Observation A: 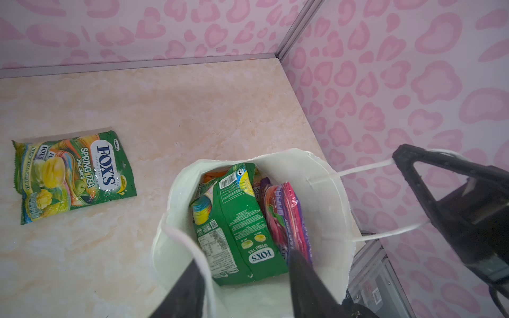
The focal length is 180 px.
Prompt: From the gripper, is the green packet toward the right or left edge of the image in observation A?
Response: left

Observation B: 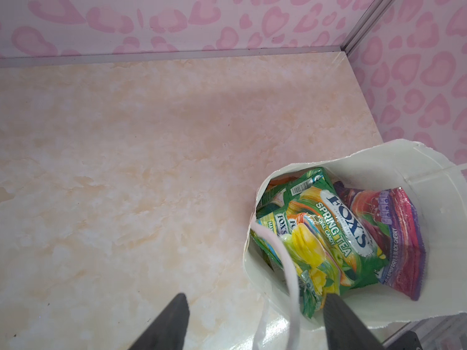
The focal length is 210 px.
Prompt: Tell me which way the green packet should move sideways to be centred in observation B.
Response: left

